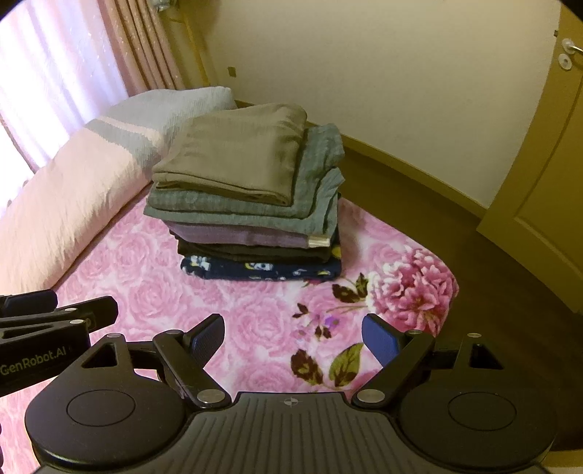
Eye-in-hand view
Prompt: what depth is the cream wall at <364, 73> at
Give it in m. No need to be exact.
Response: I'd estimate 1.09 m.

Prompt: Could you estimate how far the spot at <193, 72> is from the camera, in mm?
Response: That's 1714 mm.

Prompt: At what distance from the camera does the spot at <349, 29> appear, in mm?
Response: About 938 mm from the camera.

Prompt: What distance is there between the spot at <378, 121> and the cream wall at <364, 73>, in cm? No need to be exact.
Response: Roughly 27 cm.

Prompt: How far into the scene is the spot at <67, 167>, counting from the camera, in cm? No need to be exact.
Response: 72 cm or so.

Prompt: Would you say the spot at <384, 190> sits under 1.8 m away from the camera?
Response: Yes

